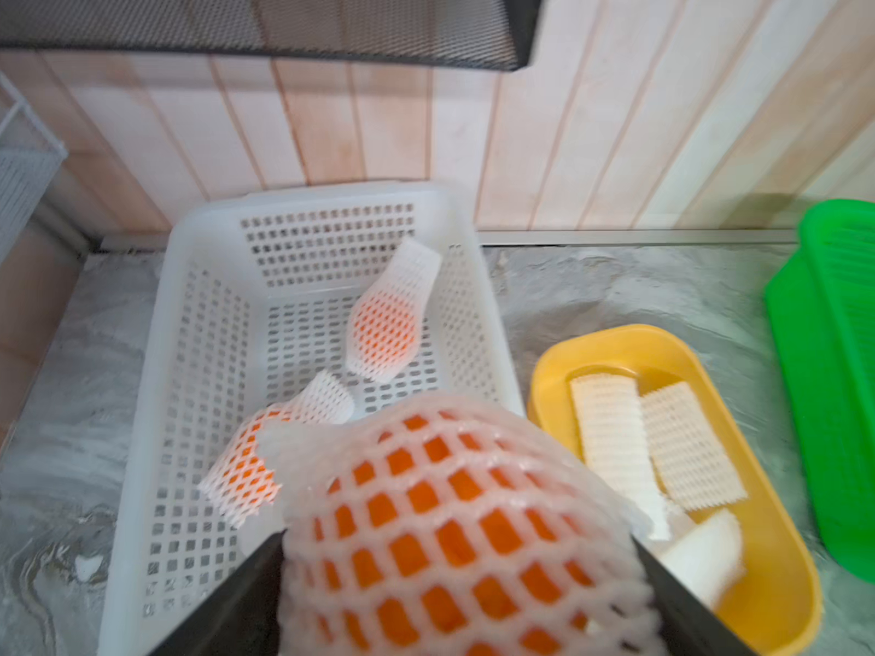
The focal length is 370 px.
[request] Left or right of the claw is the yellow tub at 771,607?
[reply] Right, that's it.
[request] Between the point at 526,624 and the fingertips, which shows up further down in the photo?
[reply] The point at 526,624 is further down in the photo.
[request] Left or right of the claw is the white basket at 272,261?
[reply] Left, that's it.
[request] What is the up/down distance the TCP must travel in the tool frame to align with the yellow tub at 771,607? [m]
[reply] Estimate: 0.211 meters down.
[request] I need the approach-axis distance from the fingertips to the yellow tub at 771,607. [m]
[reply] Around 0.099 meters to go.
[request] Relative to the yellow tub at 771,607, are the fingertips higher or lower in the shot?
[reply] In the shot, the fingertips appear higher than the yellow tub at 771,607.
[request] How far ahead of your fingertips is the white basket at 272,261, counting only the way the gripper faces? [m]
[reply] Roughly 0.301 meters ahead of the tips.
